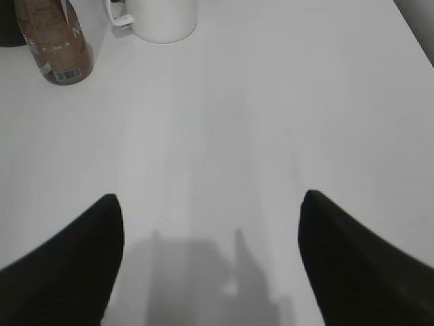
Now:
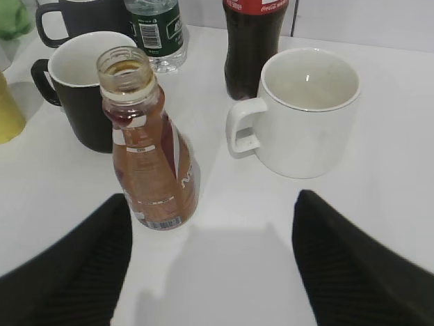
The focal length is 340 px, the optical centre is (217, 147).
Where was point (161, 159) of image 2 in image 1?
[52, 4]
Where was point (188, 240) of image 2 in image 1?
[89, 85]
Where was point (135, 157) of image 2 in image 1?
[32, 2]
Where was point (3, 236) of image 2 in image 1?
out of view
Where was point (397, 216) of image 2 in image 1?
[231, 52]
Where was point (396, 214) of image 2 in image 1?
[231, 51]
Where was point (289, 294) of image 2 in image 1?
[164, 100]
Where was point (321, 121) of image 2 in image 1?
out of view
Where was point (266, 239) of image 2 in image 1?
[146, 76]
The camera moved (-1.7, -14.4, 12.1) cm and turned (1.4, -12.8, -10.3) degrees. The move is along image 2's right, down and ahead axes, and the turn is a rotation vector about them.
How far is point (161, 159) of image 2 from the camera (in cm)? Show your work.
Same point in image 1: (52, 4)
Lens distortion: small
With the camera's turn undone = (52, 4) rotated by (-1.4, 12.8, 10.3) degrees = (163, 5)
Parallax in y = 5 − 159 = -154 px
Pixels from centre = 5 − 147 = -142 px
Depth = (focal length × move down − pixels from centre × move ahead) ÷ parallax = (340 × (-14.4) − (-142) × 12.1) ÷ (-154) = (-4896 − (-1718.2)) ÷ (-154) = -3177.8 ÷ (-154) = 20.6 cm
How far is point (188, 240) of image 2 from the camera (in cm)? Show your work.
Same point in image 1: (89, 85)
Lens distortion: small
With the camera's turn undone = (89, 85) rotated by (-1.4, 12.8, 10.3) degrees = (182, 82)
Parallax in y = 82 − 240 = -158 px
Pixels from centre = 82 − 147 = -65 px
Depth = (focal length × move down − pixels from centre × move ahead) ÷ parallax = (340 × (-14.4) − (-65) × 12.1) ÷ (-158) = (-4896 − (-786.5)) ÷ (-158) = -4109.5 ÷ (-158) = 26.0 cm
